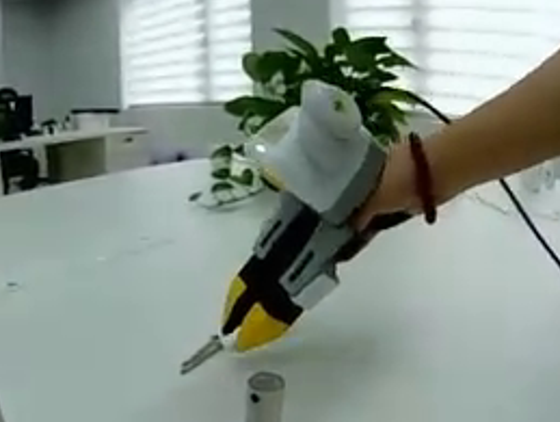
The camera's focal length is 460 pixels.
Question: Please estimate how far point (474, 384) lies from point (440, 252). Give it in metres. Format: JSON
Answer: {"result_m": 0.342}

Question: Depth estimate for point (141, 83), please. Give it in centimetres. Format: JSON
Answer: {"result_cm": 416.6}

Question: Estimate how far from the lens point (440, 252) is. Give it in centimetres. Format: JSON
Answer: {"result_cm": 65.5}

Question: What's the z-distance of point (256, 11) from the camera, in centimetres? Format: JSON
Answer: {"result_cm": 310.6}

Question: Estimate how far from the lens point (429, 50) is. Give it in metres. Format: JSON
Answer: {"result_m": 2.452}

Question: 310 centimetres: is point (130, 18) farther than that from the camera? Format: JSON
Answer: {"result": true}

